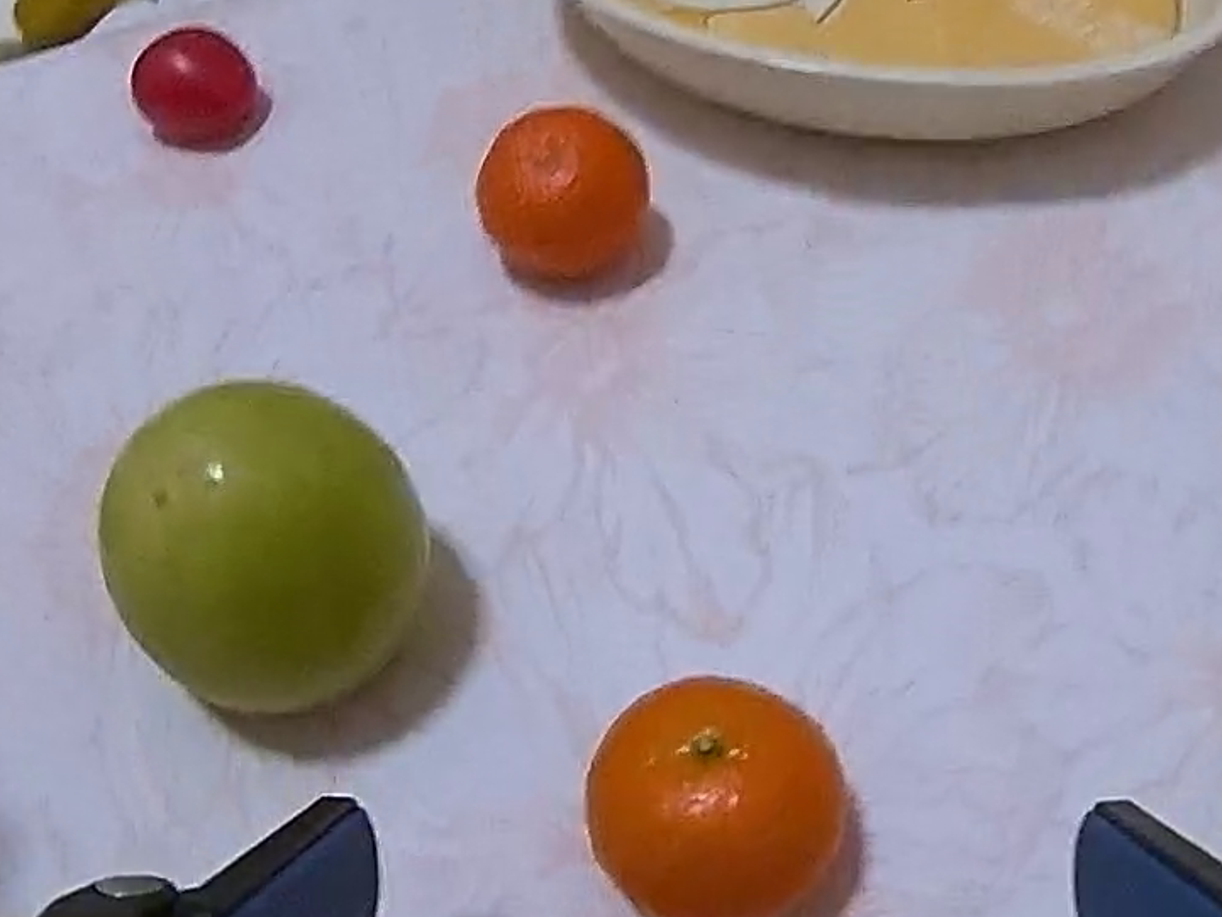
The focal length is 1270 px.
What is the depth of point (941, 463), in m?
0.23
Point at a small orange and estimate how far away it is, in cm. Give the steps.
Position in the image: (714, 802)
Edges: (590, 846), (843, 768)
Size in the image = √((843 − 590)² + (846 − 768)²) = 265 px
Physical size ≈ 3.7 cm
Depth = focal length × physical size ÷ size in the image = 1270 × 3.7 ÷ 265 = 17.7 cm
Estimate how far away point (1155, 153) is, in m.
0.29
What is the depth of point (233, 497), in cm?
17.4
